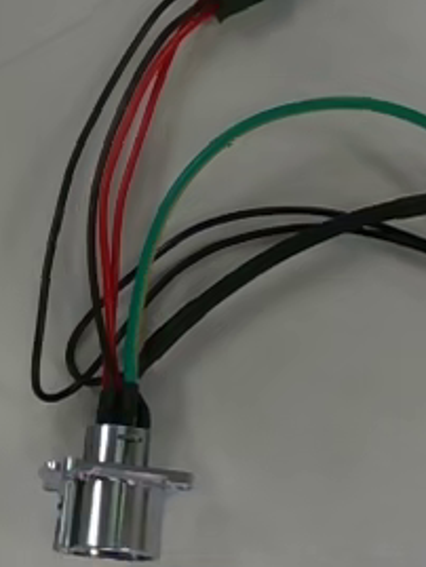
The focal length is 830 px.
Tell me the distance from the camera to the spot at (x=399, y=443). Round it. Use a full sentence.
Along the camera's viewing axis, the spot at (x=399, y=443) is 21 cm out.
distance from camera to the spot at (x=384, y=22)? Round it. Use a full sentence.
The camera sees the spot at (x=384, y=22) at a depth of 22 cm.
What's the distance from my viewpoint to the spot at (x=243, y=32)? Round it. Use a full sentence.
The z-distance from the camera to the spot at (x=243, y=32) is 22 cm.
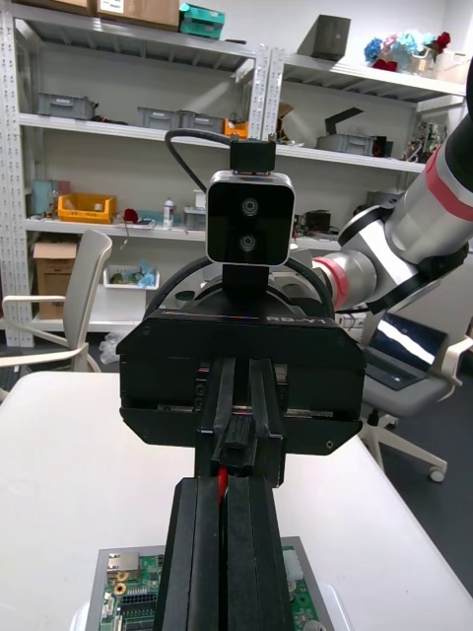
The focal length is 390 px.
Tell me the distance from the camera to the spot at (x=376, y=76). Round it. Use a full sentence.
Along the camera's viewing axis, the spot at (x=376, y=76) is 247 cm out.
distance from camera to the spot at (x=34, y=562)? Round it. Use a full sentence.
The camera sees the spot at (x=34, y=562) at a depth of 48 cm.
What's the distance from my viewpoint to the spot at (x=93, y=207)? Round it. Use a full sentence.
The z-distance from the camera to the spot at (x=93, y=207) is 265 cm.
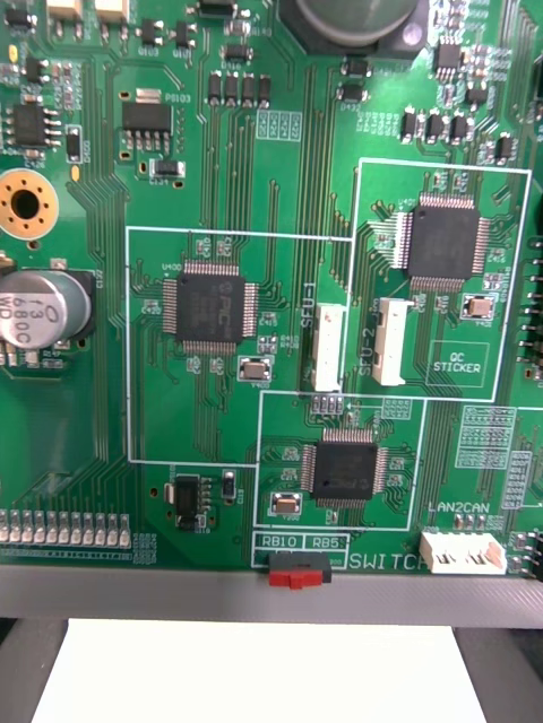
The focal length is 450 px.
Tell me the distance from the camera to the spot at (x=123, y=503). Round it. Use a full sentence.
Along the camera's viewing axis, the spot at (x=123, y=503) is 7 cm out.
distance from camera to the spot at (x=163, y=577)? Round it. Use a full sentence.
The camera sees the spot at (x=163, y=577) at a depth of 8 cm.
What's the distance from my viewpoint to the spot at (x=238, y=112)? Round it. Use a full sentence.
The z-distance from the camera to the spot at (x=238, y=112) is 6 cm.
